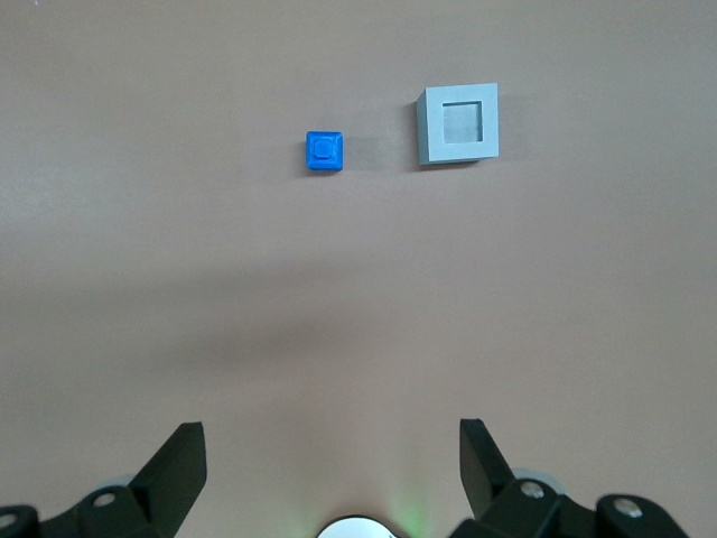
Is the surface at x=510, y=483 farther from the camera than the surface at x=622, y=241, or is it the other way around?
the surface at x=622, y=241
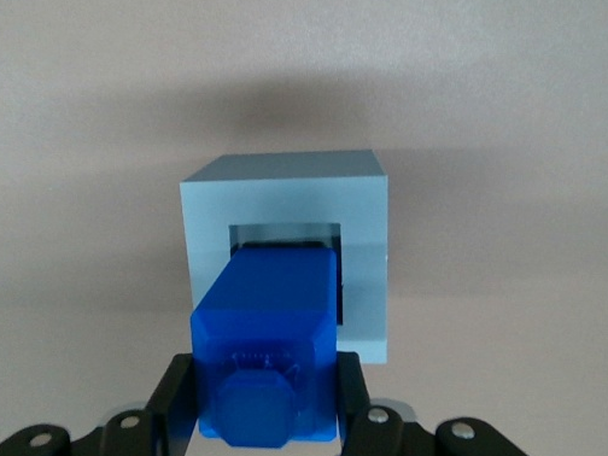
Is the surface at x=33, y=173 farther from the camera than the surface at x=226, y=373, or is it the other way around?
the surface at x=33, y=173
